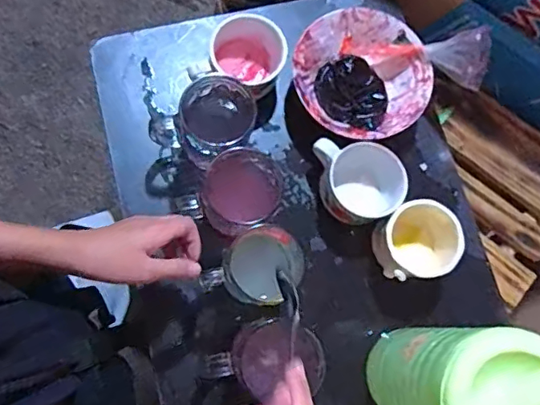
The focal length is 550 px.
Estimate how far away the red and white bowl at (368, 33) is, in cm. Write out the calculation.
Edge pixels: (292, 73), (434, 73)
Actual span: about 16.4 cm
Apparent span = 434 - 292 = 142 px
Distance from the camera = focal length * actual span / apparent span = 550 * 16.4 / 142 = 63.5 cm
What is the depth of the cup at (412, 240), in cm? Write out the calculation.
Edge pixels: (371, 240), (465, 240)
Actual span: about 10.1 cm
Apparent span = 465 - 371 = 94 px
Distance from the camera = focal length * actual span / apparent span = 550 * 10.1 / 94 = 59.1 cm
